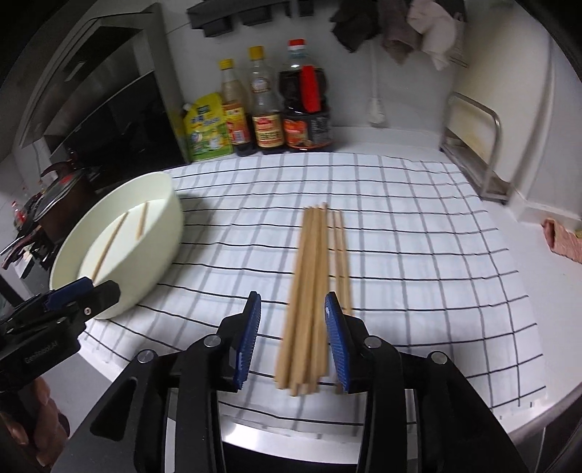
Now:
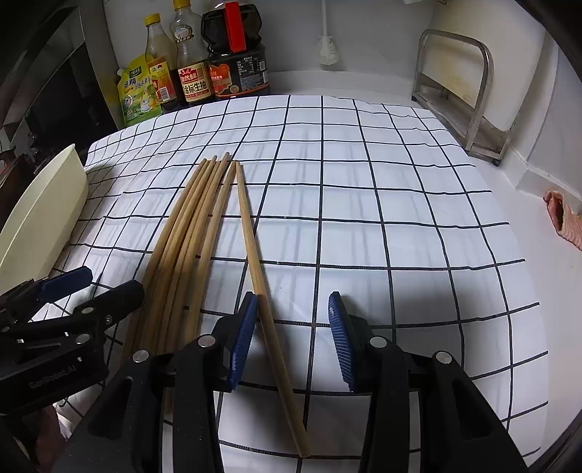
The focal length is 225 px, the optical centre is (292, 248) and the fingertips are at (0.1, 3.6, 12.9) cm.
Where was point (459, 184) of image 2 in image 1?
[476, 227]
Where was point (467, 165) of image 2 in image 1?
[482, 210]
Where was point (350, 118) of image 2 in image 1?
[402, 177]
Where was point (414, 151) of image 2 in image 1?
[447, 203]
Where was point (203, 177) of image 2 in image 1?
[313, 220]
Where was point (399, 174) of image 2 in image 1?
[439, 221]
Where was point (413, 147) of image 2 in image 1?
[446, 200]
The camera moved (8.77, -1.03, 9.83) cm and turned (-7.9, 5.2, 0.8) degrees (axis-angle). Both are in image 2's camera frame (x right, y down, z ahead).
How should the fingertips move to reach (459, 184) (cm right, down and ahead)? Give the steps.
Match in image 1: (476, 227)
Lens distortion: too large to triangulate
Depth by eye ≈ 16.7 cm
Right of the camera ≈ 16.3 cm
Down from the camera ≈ -6.2 cm
Offset = (right, down, depth) − fingertips = (16.3, -6.2, 16.7) − (0.1, 3.6, 12.9) = (16.2, -9.8, 3.8) cm
Would the fingertips close on that exact spot? no
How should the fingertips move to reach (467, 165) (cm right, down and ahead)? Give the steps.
Match in image 1: (482, 210)
Lens distortion: too large to triangulate
Depth by eye ≈ 17.4 cm
Right of the camera ≈ 18.9 cm
Down from the camera ≈ -9.0 cm
Offset = (right, down, depth) − fingertips = (18.9, -9.0, 17.4) − (0.1, 3.6, 12.9) = (18.8, -12.6, 4.5) cm
Would the fingertips close on that exact spot? no
